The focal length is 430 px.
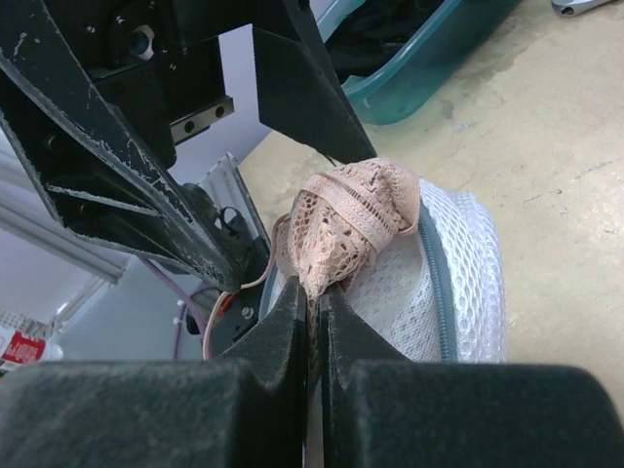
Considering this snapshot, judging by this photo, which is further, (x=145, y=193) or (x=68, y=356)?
(x=68, y=356)

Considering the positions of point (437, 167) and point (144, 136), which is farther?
point (437, 167)

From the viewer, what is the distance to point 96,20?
15.8 cm

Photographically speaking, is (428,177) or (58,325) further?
(58,325)

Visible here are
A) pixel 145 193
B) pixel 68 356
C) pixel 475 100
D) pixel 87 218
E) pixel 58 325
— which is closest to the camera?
pixel 145 193

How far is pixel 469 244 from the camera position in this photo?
14.9 centimetres

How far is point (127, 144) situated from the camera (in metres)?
0.135

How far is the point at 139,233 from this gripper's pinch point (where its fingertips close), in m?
0.071

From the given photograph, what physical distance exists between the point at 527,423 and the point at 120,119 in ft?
0.460

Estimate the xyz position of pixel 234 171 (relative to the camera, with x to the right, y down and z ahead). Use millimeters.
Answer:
(-131, -106, 724)

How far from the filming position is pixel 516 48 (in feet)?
1.459

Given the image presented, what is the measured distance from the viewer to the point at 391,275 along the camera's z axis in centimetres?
14.2

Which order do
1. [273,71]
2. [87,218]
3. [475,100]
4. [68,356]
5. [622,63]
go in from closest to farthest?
[87,218] → [273,71] → [622,63] → [475,100] → [68,356]

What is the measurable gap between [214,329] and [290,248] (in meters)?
0.397

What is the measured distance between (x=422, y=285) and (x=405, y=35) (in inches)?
18.39

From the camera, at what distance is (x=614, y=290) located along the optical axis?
0.268 m

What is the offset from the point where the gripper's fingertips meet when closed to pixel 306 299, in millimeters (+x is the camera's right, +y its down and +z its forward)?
(-2, 1, -29)

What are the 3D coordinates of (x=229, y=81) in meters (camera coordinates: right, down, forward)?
(-0.134, -0.249, 0.696)

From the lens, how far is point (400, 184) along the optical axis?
0.134 m

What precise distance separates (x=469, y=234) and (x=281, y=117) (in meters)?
0.117

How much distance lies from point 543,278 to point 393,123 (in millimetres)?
276

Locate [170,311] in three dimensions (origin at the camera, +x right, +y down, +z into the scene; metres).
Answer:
(-0.204, 0.112, 0.610)

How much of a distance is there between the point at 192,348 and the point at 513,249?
386mm

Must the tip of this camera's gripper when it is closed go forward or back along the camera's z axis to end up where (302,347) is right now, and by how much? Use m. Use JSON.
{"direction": "back", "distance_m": 0.065}

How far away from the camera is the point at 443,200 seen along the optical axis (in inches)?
6.33

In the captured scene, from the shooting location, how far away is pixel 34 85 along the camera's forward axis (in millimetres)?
121

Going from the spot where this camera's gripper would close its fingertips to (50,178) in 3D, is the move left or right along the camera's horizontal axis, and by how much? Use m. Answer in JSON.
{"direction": "left", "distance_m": 0.096}
